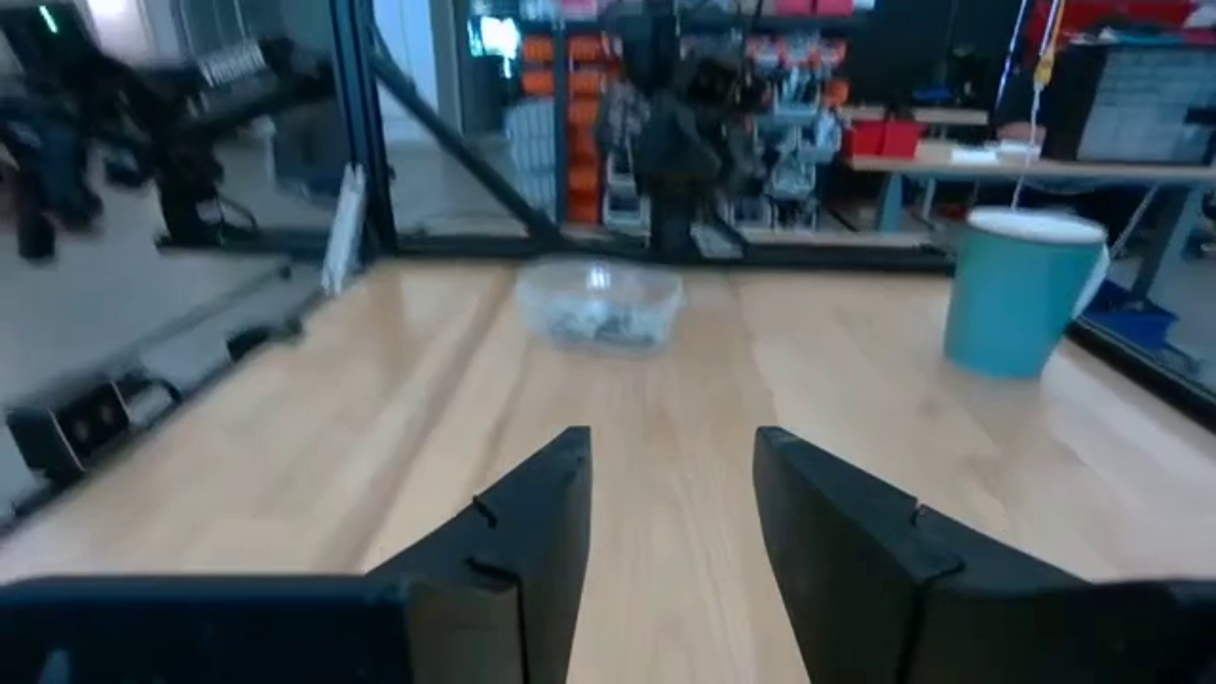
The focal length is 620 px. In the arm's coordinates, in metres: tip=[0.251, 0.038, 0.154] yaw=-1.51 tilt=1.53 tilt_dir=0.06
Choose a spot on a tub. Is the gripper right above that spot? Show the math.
Tub: pixel (601, 312)
Spot straight below the gripper: below the image
Error right in the image ≈ -0.019 m
Error up in the image ≈ 0.400 m
Image right, in the arm's axes = (cos(yaw), sin(yaw)) = (cos(-1.51), sin(-1.51)) = (0.061, -0.998)
Image up, in the arm's axes = (-sin(yaw), cos(yaw)) = (0.998, 0.061)
Move = error right × image right + error up × image up = -0.019 × (0.061, -0.998) + 0.400 × (0.998, 0.061) = (0.398, 0.043) m
Goal = tip + move = (0.251, 0.038) + (0.398, 0.043) = (0.649, 0.081) m
Distance to move = √(0.398² + 0.043²) = 0.400 m
Lined up (within 0.02 m)? 0.400 ≥ 0.02, so no
